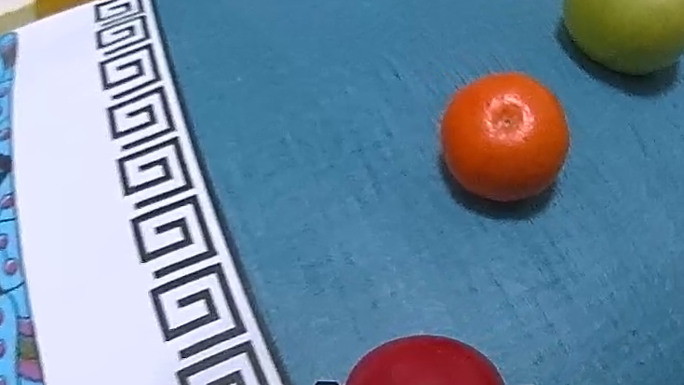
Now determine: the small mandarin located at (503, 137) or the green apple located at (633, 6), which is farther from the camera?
That's the green apple.
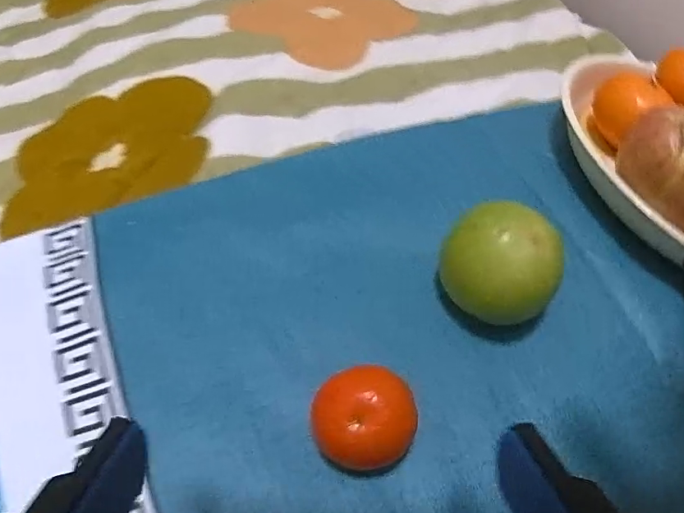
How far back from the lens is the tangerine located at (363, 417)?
The tangerine located at (363, 417) sits about 16.0 cm away.
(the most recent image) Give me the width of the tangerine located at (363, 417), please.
I'd put it at 3.6 cm.
